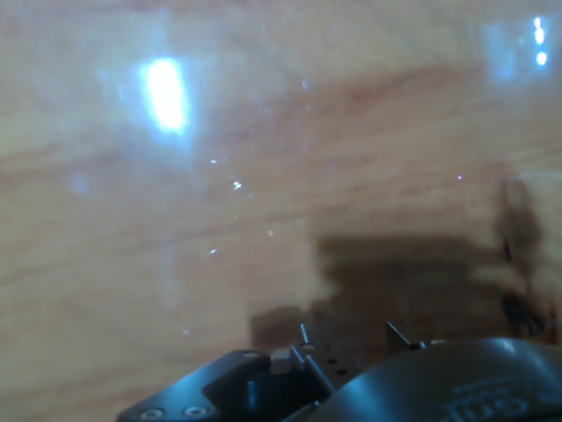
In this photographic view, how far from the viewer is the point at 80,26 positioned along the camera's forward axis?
0.318 metres

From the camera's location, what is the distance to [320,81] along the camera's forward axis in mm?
333

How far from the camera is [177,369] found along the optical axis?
34.2cm

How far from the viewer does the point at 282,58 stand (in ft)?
1.083

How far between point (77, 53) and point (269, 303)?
0.195 metres

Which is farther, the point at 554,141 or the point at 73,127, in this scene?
the point at 554,141

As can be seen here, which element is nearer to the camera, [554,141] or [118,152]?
[118,152]

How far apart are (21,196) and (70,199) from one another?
3.0cm

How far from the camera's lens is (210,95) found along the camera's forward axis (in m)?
0.328

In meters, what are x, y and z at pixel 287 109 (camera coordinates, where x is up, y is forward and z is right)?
(0.064, 0.333, 0.004)

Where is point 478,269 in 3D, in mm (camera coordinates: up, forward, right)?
(-38, 353, 130)

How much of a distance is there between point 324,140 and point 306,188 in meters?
0.033

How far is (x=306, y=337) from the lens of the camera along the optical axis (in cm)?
34.6

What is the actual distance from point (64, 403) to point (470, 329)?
269 millimetres

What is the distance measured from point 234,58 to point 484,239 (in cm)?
19.9

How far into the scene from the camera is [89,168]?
326 millimetres

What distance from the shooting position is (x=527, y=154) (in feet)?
1.144

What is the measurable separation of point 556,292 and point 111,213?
29.6cm

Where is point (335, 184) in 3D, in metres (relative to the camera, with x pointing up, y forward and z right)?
(0.017, 0.340, 0.035)

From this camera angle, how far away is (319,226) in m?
0.342
